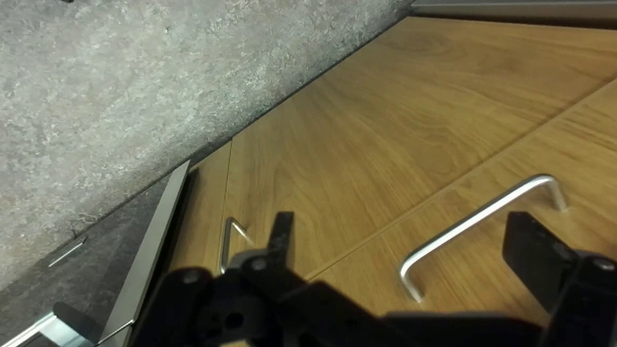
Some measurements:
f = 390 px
I'd like the distance from the camera to the spot at <162, 74>. Roughly is fine. Close to 35 in.
Would you say the spot at <166, 191> is behind the spot at <536, 46>, depth-wise, from the camera's view? Yes
Which is the more faraway one, the spot at <418, 300> or the spot at <591, 239>? The spot at <418, 300>.
Where along the depth axis is the spot at <416, 25>, counting from the camera? Roughly is fine. It's roughly 28 in from the lens.
For this image, determine the depth of the spot at <85, 109>. Roughly is fine. The depth is 36 in.
I want to know how far the spot at <85, 109> is from the spot at <166, 191>. Roughly is fine. My estimate is 14 in.
